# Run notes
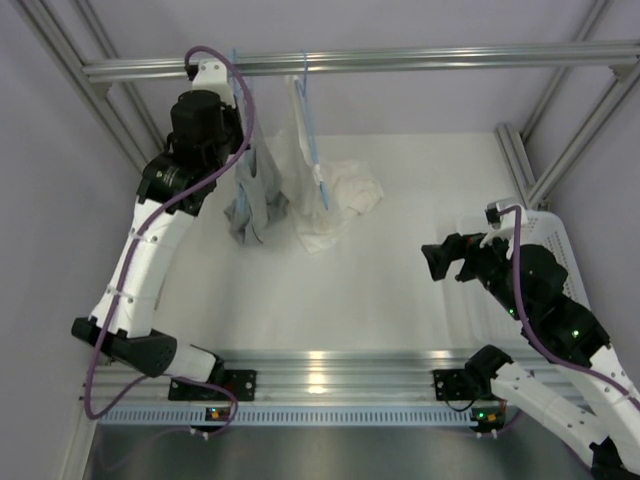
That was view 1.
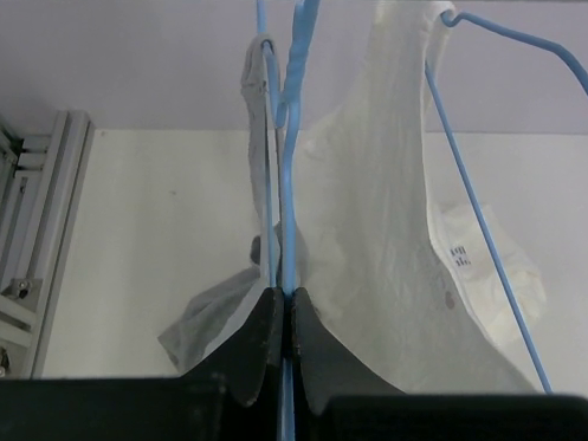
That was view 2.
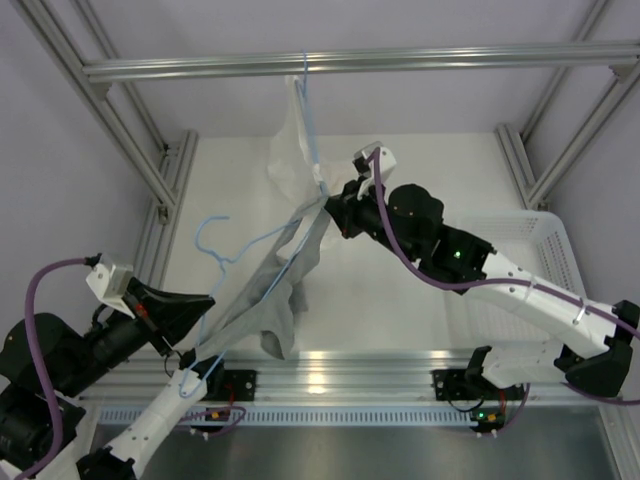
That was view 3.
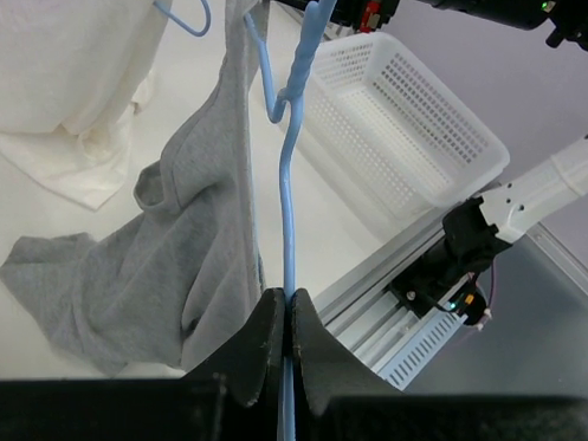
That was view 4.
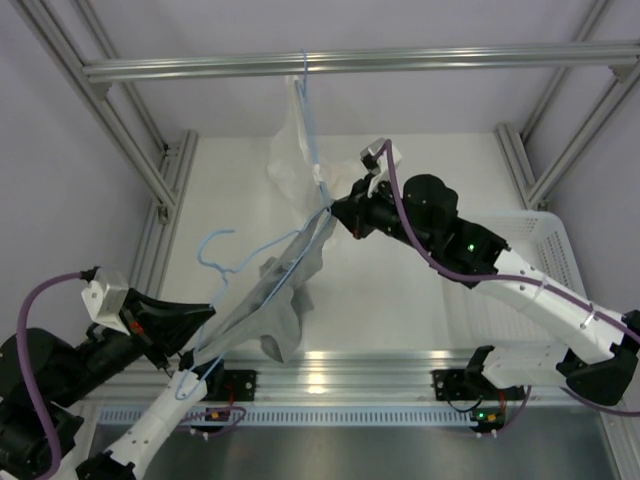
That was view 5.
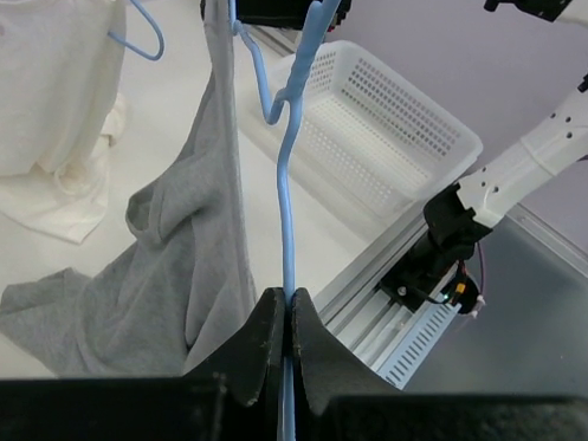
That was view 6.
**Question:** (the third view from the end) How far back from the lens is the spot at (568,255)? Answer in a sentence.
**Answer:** From the look of it, the spot at (568,255) is 34.5 inches from the camera.

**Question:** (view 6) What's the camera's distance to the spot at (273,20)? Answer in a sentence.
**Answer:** The depth of the spot at (273,20) is 13.5 inches.

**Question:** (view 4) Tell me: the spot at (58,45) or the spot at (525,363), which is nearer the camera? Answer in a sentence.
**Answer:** Of the spot at (58,45) and the spot at (525,363), the camera is closer to the spot at (58,45).

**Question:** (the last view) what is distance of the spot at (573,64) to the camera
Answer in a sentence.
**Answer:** Measured from the camera, the spot at (573,64) is 29.9 inches away.

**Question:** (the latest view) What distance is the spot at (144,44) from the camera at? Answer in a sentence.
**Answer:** The camera is separated from the spot at (144,44) by 35.3 inches.

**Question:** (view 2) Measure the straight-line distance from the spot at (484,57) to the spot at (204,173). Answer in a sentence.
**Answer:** The distance separating the spot at (484,57) and the spot at (204,173) is roughly 15.1 inches.

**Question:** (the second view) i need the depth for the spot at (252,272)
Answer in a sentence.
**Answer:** The spot at (252,272) lies at roughly 22.8 inches from the camera.

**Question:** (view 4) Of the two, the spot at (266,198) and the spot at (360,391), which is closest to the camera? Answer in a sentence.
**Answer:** Between the spot at (266,198) and the spot at (360,391), the one closer to the camera is the spot at (360,391).

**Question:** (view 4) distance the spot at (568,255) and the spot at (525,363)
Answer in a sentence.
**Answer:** The actual distance between the spot at (568,255) and the spot at (525,363) is close to 10.9 inches.

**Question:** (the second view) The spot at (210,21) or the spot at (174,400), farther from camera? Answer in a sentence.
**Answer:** When the spot at (210,21) and the spot at (174,400) are compared by camera distance, the farther is the spot at (210,21).

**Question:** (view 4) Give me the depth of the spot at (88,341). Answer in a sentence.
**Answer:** The photo places the spot at (88,341) at a depth of 17.9 inches.

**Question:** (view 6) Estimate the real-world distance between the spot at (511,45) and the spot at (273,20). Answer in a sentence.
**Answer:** The real-world distance between the spot at (511,45) and the spot at (273,20) is approximately 24.3 inches.

